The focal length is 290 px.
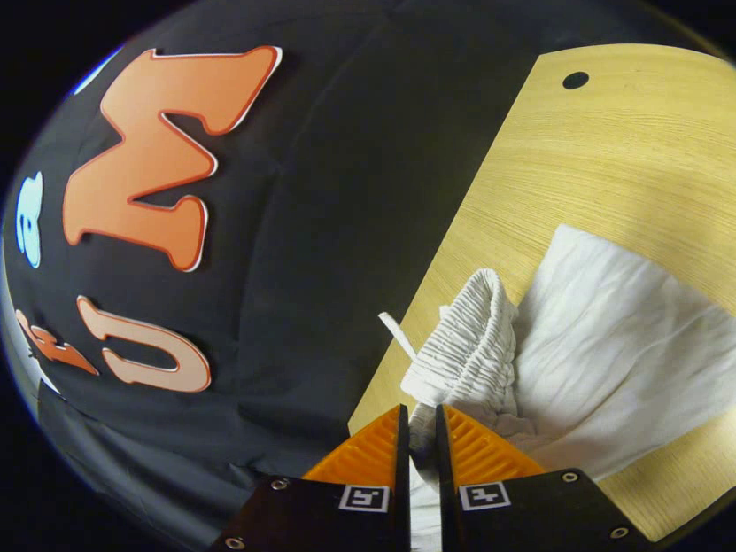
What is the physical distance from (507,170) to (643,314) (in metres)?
0.331

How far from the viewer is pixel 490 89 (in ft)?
1.139

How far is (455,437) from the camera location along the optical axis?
9.6 cm

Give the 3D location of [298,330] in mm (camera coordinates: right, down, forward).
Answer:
(-125, 107, 488)

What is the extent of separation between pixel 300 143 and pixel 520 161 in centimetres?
31.6

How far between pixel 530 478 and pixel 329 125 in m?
0.412

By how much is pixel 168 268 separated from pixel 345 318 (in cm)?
32.0

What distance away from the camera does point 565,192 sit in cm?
26.3

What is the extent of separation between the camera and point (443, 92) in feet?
1.101

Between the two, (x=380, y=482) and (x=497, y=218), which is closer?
(x=380, y=482)

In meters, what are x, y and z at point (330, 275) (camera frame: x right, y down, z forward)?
(-0.059, -0.002, 0.447)

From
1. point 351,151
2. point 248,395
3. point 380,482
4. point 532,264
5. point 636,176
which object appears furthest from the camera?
point 248,395

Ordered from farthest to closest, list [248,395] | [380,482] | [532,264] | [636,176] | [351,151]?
[248,395] → [351,151] → [532,264] → [636,176] → [380,482]

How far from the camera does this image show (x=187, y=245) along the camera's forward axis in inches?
13.69

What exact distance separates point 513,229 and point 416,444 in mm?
331

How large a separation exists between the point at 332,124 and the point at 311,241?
19.0 cm

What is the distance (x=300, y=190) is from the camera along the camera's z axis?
14.28 inches

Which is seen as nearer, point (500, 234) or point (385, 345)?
point (500, 234)

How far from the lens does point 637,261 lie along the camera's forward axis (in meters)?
0.152

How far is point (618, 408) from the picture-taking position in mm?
123

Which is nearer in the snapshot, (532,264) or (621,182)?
(621,182)

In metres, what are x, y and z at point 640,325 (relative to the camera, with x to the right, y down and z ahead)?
(0.197, 0.039, 0.132)

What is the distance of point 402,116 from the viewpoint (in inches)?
13.54
